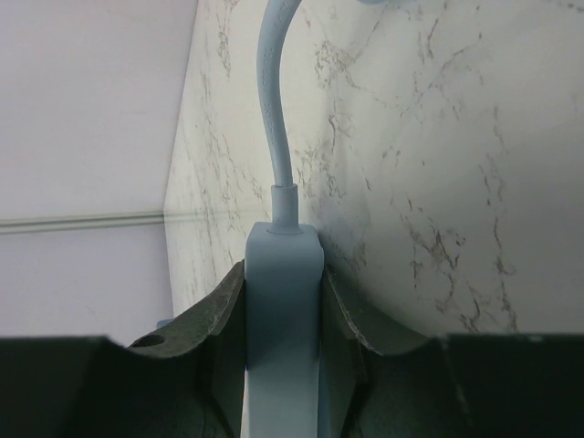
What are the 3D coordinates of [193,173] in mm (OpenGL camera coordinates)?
(-124, 59, -458)

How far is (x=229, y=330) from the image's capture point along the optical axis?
0.080m

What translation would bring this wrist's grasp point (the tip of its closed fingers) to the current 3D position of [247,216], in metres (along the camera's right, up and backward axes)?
(-0.029, 0.023, -0.106)

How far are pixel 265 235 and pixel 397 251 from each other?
46 millimetres

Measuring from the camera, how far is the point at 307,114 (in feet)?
0.527

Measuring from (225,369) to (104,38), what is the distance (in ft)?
1.425

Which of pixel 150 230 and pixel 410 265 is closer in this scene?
pixel 410 265

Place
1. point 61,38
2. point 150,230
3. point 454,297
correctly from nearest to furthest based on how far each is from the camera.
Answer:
point 454,297
point 61,38
point 150,230

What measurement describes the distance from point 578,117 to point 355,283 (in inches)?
3.42

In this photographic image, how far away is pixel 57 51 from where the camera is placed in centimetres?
39.2

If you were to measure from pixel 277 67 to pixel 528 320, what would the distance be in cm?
9.8

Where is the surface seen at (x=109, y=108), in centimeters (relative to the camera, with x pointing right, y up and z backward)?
(-25.8, 15.9, -50.3)

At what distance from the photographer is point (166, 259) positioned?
0.963m

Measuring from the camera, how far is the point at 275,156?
0.129 m

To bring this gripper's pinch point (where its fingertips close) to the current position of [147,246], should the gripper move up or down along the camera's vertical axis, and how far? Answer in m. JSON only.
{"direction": "down", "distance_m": 0.052}

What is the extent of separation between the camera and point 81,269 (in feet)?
2.893

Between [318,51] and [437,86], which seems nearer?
[437,86]

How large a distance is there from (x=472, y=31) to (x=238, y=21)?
0.203 m

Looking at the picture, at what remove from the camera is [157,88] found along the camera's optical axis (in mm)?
485

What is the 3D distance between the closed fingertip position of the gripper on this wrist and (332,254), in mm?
21

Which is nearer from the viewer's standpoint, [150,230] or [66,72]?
[66,72]

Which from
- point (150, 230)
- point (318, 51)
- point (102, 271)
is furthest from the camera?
point (150, 230)

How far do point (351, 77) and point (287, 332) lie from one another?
0.308ft

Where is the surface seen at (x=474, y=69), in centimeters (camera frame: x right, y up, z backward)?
(4.3, 3.5, -8.3)

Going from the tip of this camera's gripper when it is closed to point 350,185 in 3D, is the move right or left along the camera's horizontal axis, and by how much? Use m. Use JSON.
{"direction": "right", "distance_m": 0.025}

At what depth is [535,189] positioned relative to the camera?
72mm

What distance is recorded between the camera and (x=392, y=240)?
114 millimetres
